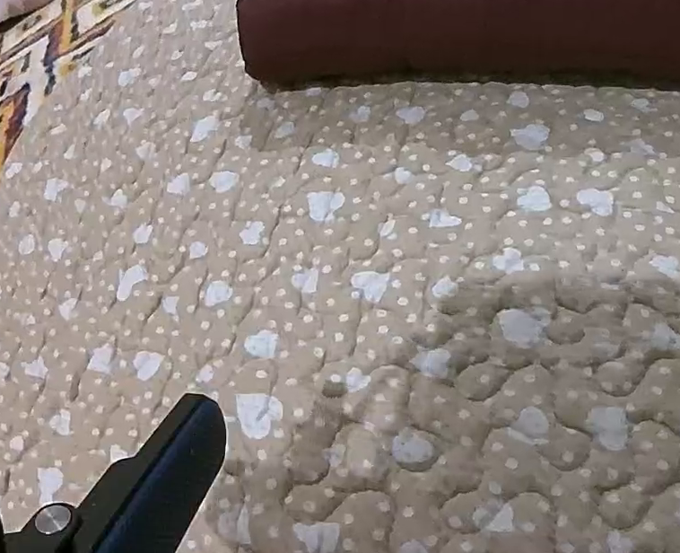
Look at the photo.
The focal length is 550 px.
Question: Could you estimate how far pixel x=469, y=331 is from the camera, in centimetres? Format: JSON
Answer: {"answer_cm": 18.8}

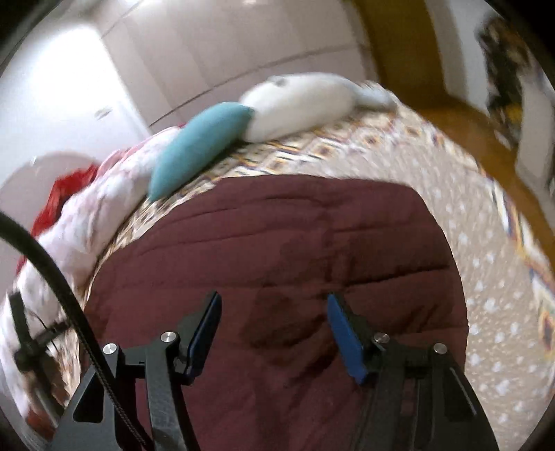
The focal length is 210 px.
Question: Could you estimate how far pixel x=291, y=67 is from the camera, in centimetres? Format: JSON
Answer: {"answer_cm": 129.7}

